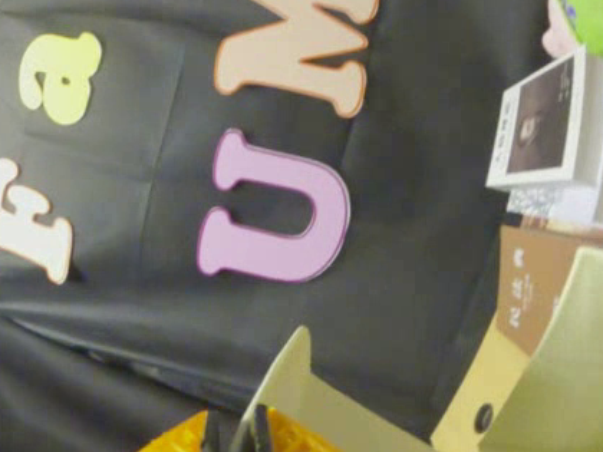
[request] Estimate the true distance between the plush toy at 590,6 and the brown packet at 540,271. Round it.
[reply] My estimate is 41 cm.
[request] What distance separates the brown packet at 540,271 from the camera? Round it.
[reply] Close to 58 cm.
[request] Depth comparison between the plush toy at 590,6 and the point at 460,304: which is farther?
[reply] The point at 460,304.
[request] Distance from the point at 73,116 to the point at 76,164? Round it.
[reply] 14 cm or so.
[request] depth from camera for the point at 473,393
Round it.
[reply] 80 cm.
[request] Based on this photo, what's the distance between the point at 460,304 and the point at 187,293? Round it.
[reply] 63 cm or so.
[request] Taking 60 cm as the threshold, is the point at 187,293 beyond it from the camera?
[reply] Yes.
